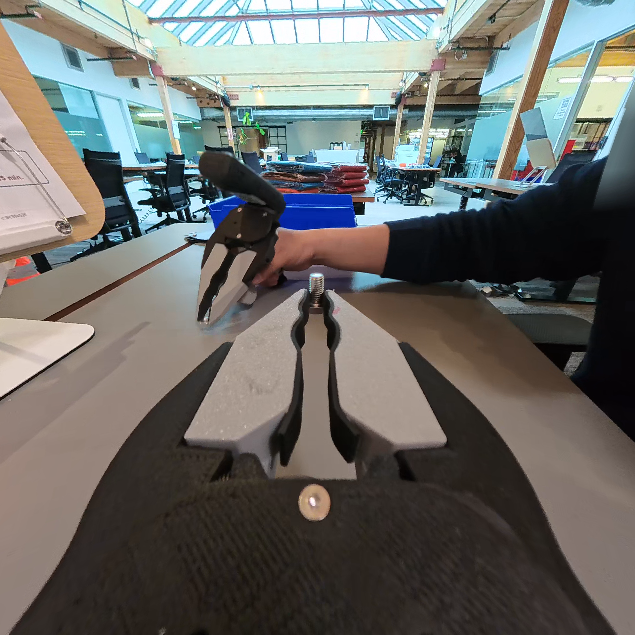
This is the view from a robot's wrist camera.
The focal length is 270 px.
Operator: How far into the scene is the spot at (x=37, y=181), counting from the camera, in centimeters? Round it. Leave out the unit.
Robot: 24
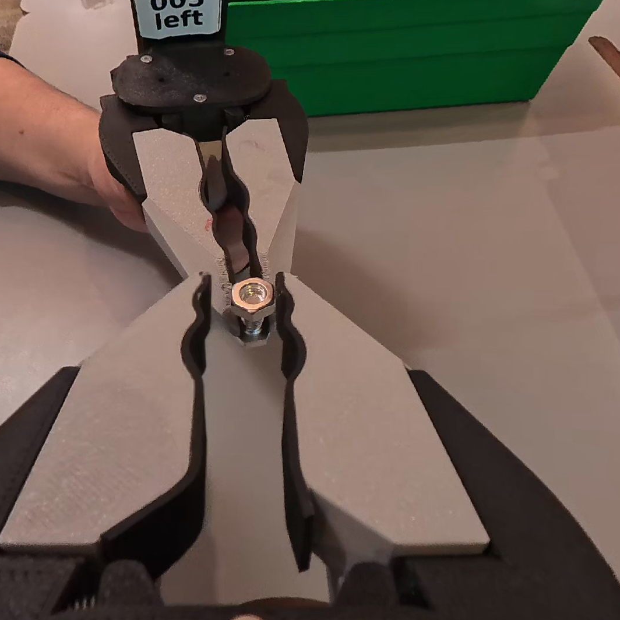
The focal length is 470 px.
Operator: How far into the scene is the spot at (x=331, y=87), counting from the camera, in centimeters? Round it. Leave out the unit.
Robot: 40
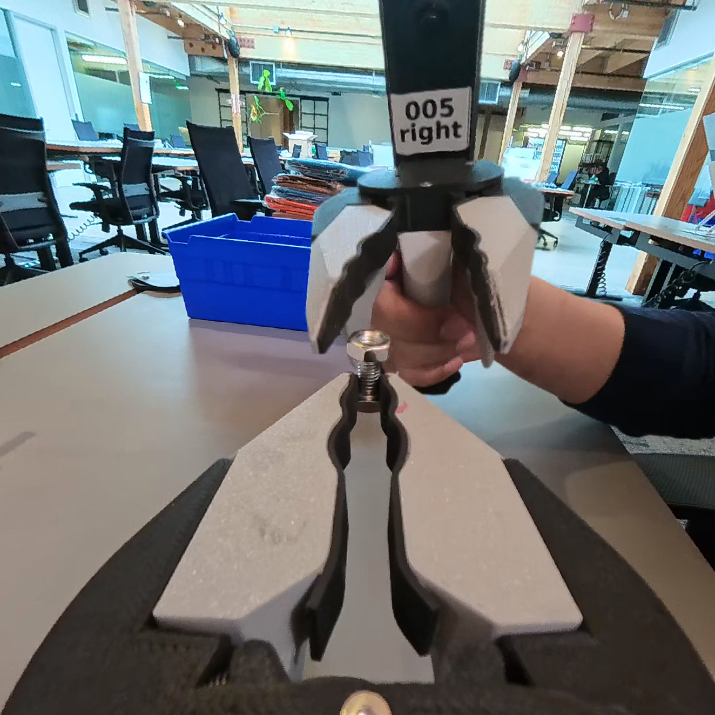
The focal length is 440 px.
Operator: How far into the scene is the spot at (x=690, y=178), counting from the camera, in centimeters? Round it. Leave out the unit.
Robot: 365
